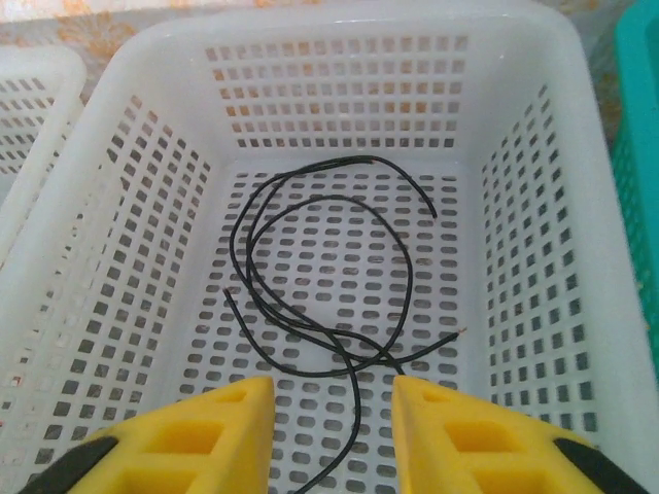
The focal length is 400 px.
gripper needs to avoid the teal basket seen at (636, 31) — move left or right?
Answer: Left.
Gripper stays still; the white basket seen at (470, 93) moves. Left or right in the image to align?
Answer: Left.
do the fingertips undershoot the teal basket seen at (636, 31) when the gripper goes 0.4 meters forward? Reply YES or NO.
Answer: NO.
